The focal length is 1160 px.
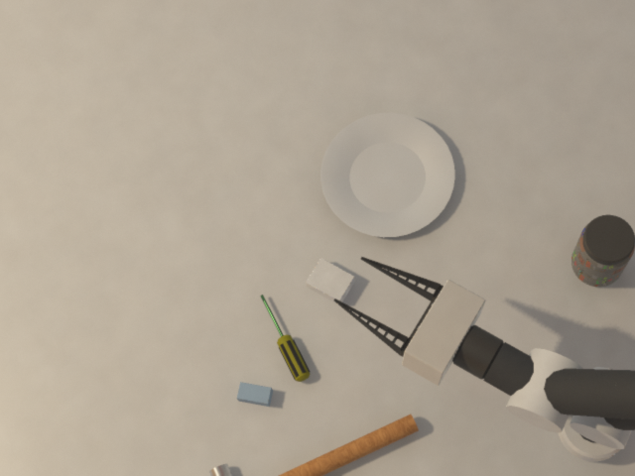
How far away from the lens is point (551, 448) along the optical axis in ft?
5.032

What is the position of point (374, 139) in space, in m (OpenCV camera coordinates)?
(0.083, -0.144, 1.689)

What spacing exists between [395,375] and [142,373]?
349mm

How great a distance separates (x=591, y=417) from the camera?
137.9 cm

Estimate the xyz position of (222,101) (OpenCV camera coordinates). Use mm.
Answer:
(-141, -204, 1734)

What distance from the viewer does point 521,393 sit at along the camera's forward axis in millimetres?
1353

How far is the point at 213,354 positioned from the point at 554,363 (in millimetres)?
493

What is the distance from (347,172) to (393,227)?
0.110 meters

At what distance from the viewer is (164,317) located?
1631mm

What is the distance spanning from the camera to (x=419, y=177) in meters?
1.668

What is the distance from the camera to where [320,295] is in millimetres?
1625

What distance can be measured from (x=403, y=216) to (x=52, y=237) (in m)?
0.507

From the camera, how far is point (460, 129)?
169.2cm

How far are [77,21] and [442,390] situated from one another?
31.33 inches

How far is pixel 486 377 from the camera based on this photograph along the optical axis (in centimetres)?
137.2

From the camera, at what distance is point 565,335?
5.190 ft

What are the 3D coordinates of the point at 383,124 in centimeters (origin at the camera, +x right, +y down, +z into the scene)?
(9.6, -16.6, 169.0)
